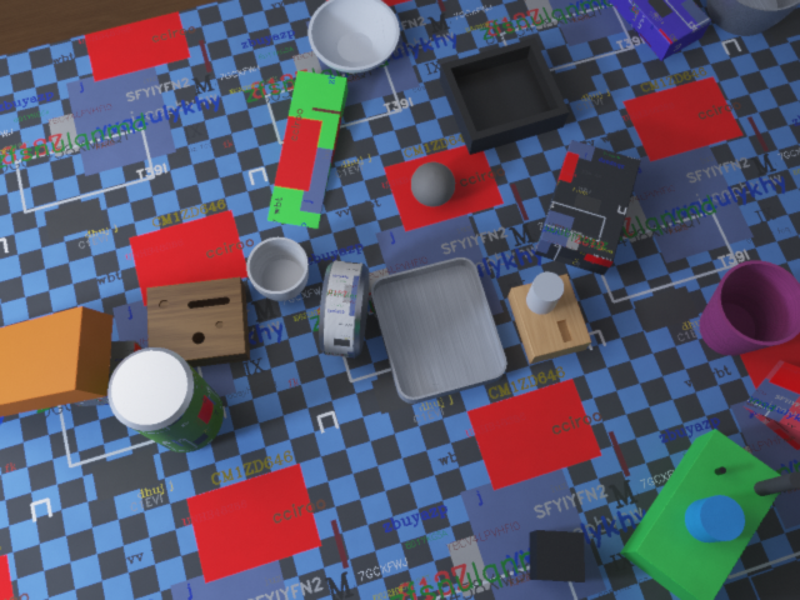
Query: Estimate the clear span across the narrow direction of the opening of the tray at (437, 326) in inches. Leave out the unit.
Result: 3.9
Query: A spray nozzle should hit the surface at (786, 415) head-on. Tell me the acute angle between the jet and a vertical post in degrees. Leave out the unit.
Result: 40
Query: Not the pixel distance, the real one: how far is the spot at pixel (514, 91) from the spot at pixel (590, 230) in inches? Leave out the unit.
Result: 7.2
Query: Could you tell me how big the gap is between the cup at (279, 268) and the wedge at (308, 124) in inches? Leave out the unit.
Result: 1.5
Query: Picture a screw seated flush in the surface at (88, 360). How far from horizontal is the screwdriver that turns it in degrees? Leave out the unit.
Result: 29
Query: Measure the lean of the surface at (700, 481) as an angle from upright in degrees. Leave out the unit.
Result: 90
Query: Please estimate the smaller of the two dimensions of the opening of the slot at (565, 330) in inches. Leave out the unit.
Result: 0.4
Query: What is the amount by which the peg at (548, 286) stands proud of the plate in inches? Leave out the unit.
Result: 1.5
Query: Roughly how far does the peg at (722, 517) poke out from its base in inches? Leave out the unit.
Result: 1.4
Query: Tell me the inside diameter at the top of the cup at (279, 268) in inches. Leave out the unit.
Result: 2.0
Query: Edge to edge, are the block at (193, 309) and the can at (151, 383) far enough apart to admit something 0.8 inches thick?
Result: no
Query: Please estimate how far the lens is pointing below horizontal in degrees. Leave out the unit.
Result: 71
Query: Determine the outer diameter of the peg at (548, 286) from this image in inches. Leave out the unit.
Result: 1.1
